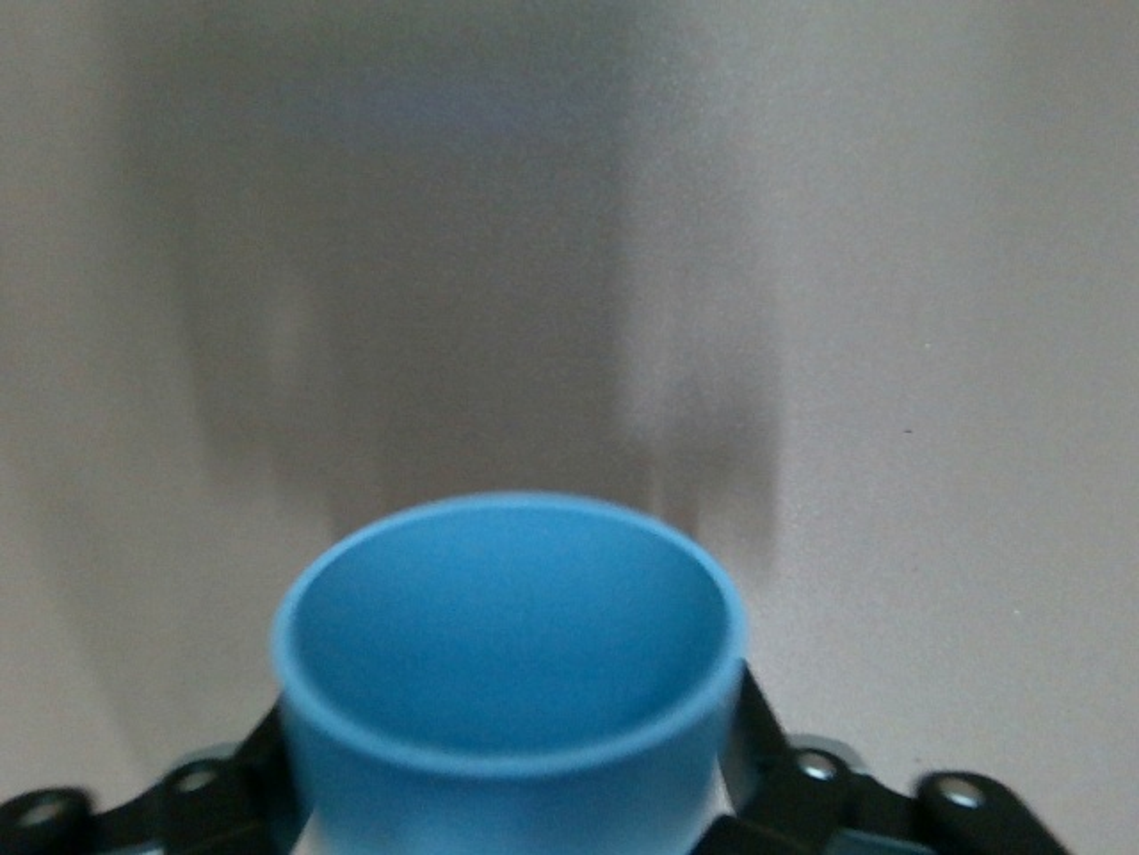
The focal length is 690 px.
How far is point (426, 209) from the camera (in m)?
0.166
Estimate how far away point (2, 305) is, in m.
0.172
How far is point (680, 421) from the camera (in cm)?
17.2
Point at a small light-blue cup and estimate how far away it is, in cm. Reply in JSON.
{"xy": [511, 667], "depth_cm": 15.3}
